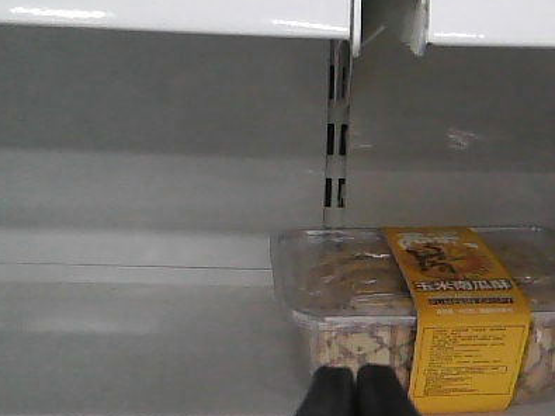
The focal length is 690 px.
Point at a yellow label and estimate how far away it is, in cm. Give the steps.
Position in the image: (471, 304)
Edges: (418, 323), (527, 306)
Size in the image = sqrt((527 - 418)**2 + (323 - 306)**2) = 110 px
Actual size ~ 7.4 cm
Distance = focal length * actual size / size in the image = 690 * 7.4 / 110 = 46.4 cm
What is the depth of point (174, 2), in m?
0.23
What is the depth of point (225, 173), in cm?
61.5
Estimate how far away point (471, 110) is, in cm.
60.3
